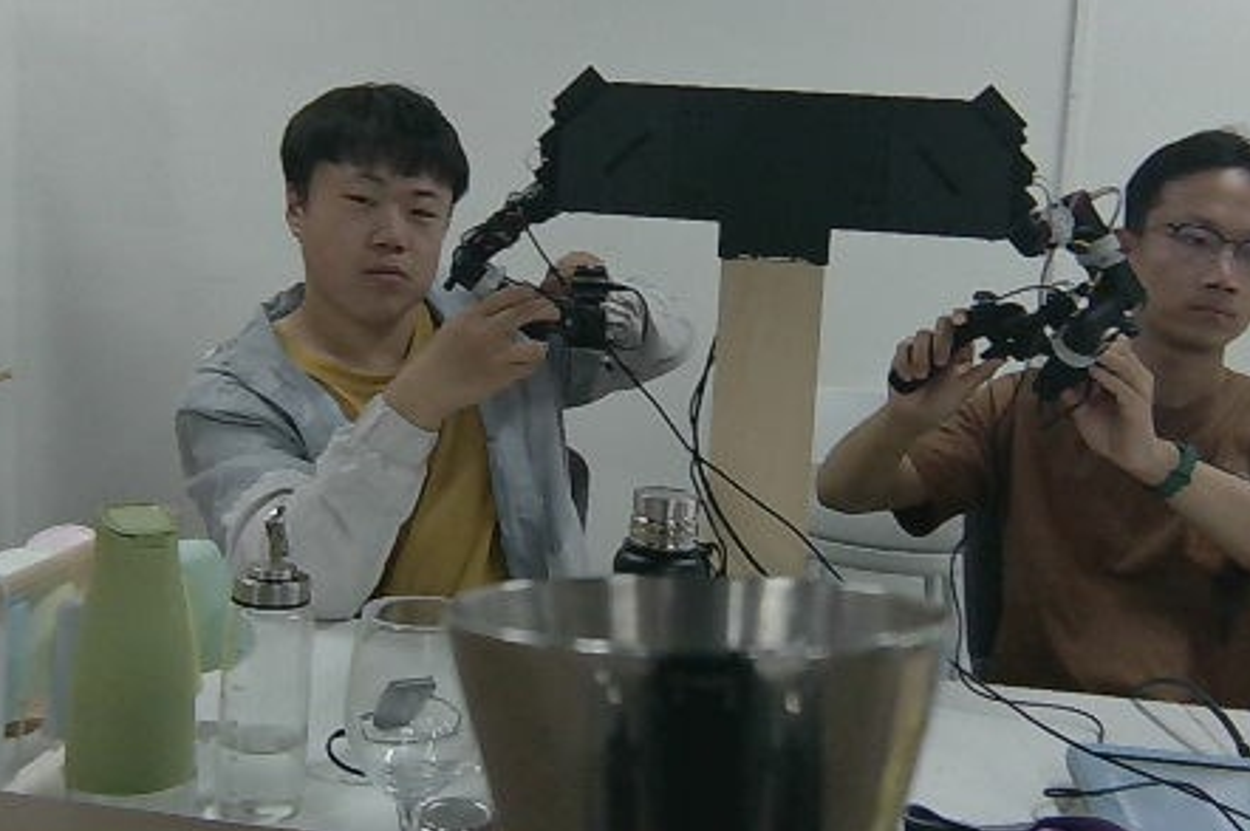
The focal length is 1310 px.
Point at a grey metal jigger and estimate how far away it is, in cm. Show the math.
Position in the image: (699, 741)
Edge pixels: (501, 818), (897, 818)
Size in the image = 897 - 501 = 396 px
True size: about 4.3 cm
Distance = focal length * true size / size in the image = 1310 * 4.3 / 396 = 14.2 cm
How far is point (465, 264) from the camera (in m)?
1.379
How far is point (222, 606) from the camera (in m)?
0.910
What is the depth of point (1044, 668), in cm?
162.1
